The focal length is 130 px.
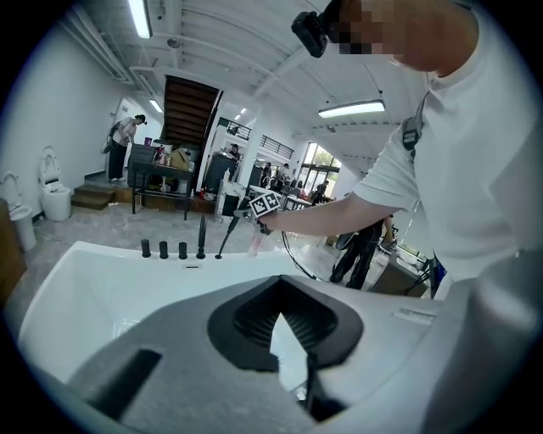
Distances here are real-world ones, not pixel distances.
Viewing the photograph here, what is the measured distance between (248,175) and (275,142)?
11.315 ft

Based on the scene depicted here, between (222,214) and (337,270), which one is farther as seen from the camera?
(222,214)

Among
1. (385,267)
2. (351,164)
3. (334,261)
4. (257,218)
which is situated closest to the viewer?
(257,218)

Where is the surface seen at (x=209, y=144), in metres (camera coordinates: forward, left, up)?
(2.467, 1.444, 1.581)

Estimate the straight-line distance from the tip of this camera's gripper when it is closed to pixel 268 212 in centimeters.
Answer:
38.3

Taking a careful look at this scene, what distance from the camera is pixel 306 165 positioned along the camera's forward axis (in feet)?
17.02

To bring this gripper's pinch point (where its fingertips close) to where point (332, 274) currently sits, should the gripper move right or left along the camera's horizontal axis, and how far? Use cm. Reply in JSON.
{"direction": "right", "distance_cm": 96.4}

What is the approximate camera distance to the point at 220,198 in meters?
2.31

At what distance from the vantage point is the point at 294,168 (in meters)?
5.37

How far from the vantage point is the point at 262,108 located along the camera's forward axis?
94.47 inches

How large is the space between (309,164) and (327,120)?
97.06 inches

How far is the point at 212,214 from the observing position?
267.9 centimetres

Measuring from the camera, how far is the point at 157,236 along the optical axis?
4.460ft

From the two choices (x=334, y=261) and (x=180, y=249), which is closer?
(x=180, y=249)

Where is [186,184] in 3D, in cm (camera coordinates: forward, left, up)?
(240.0, 188.1, 66.6)

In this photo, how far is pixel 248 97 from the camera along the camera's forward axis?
2.17 meters

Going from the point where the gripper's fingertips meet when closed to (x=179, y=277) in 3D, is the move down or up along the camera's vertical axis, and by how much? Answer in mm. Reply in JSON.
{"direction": "down", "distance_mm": 254}

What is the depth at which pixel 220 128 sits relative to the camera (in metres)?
3.28

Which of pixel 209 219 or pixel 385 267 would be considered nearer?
pixel 385 267

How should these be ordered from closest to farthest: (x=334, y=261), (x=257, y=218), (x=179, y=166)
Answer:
(x=257, y=218), (x=179, y=166), (x=334, y=261)

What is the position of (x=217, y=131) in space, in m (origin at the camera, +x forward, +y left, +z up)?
(3.280, 1.697, 2.521)

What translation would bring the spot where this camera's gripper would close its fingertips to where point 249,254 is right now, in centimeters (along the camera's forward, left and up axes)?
(73.2, 17.8, -21.5)

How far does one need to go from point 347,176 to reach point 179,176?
17.772ft

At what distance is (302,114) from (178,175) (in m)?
3.16

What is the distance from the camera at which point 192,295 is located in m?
0.46

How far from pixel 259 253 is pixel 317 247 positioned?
7.869ft

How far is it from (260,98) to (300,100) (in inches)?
34.72
